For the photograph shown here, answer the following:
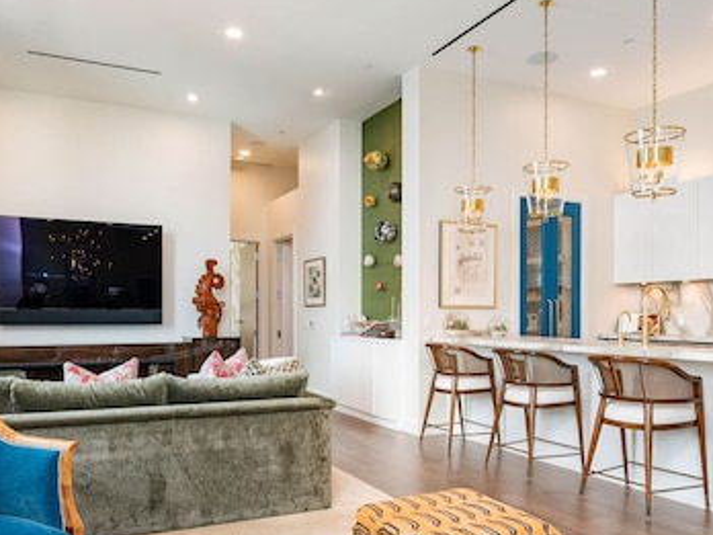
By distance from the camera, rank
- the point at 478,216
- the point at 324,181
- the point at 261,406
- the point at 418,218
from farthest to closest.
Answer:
the point at 324,181
the point at 418,218
the point at 478,216
the point at 261,406

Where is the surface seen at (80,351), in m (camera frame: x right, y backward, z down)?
(-3.01, -6.27, 0.93)

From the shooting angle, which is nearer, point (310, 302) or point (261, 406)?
point (261, 406)

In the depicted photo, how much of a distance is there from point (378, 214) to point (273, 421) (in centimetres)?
408

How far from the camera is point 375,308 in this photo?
6941 mm

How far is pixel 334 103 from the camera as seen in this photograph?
6.88 m

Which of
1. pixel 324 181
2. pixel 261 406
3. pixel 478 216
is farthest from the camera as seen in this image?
pixel 324 181

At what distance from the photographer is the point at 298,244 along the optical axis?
328 inches

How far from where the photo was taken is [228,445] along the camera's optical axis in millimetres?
3121

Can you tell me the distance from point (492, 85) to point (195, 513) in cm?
499

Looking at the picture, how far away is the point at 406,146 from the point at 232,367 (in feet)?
10.6

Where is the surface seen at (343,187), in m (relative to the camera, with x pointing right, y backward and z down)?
(-0.18, -7.34, -0.95)

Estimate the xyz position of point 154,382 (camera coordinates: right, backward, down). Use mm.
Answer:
(-1078, -3065, 616)

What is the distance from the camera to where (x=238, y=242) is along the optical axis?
9.40 m

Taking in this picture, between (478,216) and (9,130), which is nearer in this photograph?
(478,216)

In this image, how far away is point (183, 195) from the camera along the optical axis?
7.12 metres

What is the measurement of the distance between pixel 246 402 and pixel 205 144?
15.7 feet

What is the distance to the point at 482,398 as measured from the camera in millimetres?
5337

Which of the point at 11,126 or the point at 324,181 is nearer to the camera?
the point at 11,126

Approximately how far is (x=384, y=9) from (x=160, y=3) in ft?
5.53

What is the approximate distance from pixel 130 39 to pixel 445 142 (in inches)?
118

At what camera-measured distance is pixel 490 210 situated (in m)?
6.10

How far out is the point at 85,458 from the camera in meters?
2.81
